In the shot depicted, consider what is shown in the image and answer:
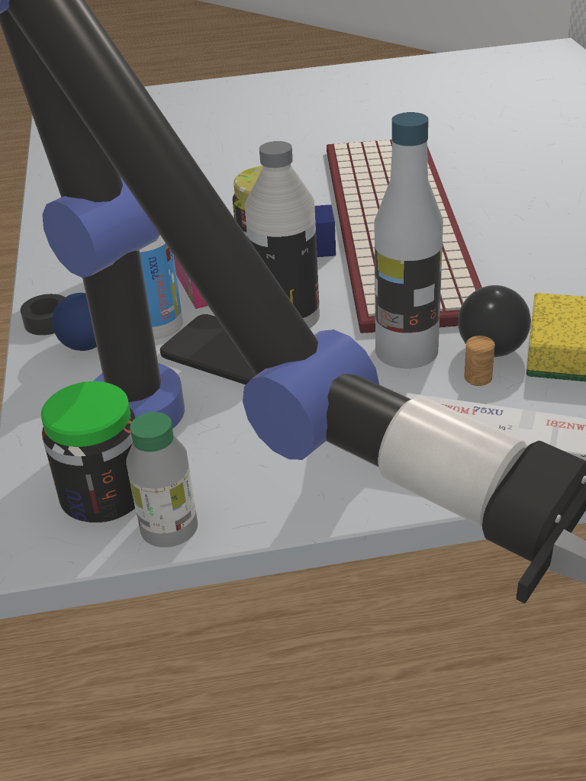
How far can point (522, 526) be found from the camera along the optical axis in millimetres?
575

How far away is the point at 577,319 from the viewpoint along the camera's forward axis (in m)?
0.928

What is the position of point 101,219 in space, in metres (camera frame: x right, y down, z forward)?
(-0.144, -0.128, 0.757)

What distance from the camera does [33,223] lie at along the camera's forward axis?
122.6 centimetres

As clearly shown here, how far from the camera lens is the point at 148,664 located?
5.087 ft

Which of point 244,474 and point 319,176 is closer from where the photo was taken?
point 244,474

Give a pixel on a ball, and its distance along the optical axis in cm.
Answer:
(74,323), 96.0 cm

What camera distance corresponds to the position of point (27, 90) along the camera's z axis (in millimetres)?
729

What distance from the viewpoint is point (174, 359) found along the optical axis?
3.183 feet

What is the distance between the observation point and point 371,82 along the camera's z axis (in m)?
1.541

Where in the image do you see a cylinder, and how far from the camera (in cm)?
[479,360], 89.8 cm

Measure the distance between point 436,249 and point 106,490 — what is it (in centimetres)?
35.1

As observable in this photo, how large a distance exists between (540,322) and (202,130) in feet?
2.252

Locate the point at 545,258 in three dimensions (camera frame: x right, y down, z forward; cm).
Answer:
(27.3, -14.3, 109.2)

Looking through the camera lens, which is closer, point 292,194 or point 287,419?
point 287,419

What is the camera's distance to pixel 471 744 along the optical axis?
141.0 cm

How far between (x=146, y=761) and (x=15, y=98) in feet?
8.987

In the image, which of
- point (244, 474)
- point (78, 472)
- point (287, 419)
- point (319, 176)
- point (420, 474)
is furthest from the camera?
point (319, 176)

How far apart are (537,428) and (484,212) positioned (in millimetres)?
445
